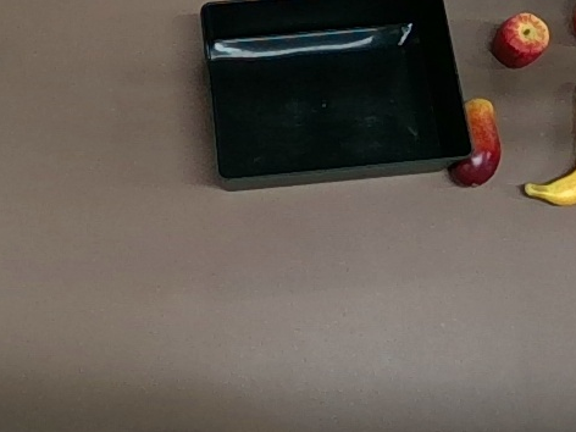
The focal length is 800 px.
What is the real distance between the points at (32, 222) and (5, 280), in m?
0.081
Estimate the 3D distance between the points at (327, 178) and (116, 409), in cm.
40.3
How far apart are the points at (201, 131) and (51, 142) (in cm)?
20.8
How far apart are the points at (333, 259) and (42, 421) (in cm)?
42.0
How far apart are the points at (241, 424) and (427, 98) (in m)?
0.501
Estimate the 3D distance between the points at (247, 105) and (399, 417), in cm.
44.4
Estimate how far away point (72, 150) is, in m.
1.092
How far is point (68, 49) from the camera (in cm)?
114.3
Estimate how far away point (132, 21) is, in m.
1.157
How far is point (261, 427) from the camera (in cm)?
97.5
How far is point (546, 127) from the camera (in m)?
1.103
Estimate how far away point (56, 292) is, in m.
1.030
